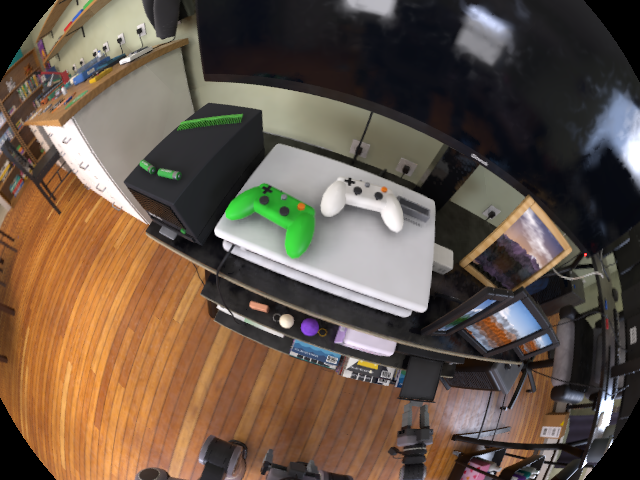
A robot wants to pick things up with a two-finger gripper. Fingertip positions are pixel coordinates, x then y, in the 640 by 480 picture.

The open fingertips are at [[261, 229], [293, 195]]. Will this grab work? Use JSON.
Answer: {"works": true}

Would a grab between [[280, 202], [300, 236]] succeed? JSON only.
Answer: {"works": false, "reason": "too_narrow"}

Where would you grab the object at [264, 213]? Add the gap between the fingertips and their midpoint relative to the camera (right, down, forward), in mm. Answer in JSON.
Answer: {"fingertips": [[265, 230], [294, 196]], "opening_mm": 84, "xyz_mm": [-66, -46, 352]}

